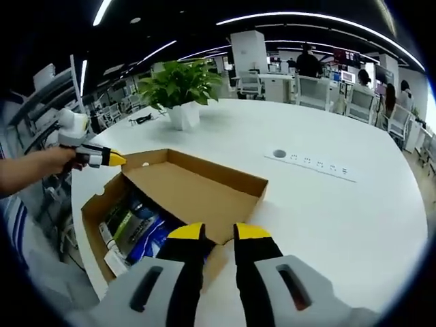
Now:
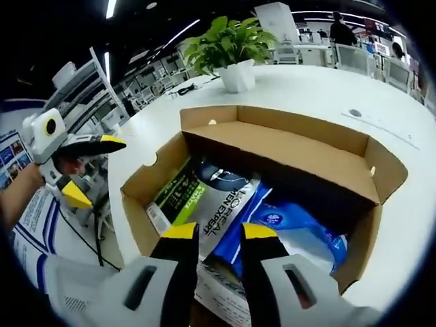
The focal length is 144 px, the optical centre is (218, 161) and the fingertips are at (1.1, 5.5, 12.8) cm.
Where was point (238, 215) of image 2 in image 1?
[143, 235]
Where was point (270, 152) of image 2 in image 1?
[166, 198]
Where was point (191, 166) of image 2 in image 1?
[126, 198]
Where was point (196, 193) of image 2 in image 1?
[126, 217]
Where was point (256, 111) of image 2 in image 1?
[180, 156]
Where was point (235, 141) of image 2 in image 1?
[148, 187]
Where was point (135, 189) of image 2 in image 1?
[90, 210]
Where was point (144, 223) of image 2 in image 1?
[97, 236]
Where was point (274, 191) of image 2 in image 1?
[166, 222]
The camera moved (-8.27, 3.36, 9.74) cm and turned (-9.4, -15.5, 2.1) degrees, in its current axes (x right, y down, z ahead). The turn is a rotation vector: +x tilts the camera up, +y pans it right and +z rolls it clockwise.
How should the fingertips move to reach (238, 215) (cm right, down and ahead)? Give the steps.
Match in image 1: (143, 235)
Lens distortion: too large to triangulate
Estimated depth ~ 14.3 cm
Right of the camera ~ 2.0 cm
Down from the camera ~ 5.7 cm
From the fingertips = (right, down, depth) - fingertips = (2.0, 5.7, 14.3) - (1.1, 5.5, 12.8) = (0.9, 0.2, 1.5) cm
Would the fingertips close on that exact spot? no
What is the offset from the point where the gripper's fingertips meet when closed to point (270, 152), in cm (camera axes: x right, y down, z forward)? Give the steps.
Match in image 1: (166, 198)
Lens distortion: too large to triangulate
Estimated depth ~ 15.0 cm
Right of the camera ~ 5.7 cm
Down from the camera ~ -1.0 cm
From the fingertips = (right, down, depth) - fingertips = (5.7, -1.0, 15.0) - (1.1, 5.5, 12.8) = (4.6, -6.5, 2.2) cm
Would the fingertips close on that exact spot? no
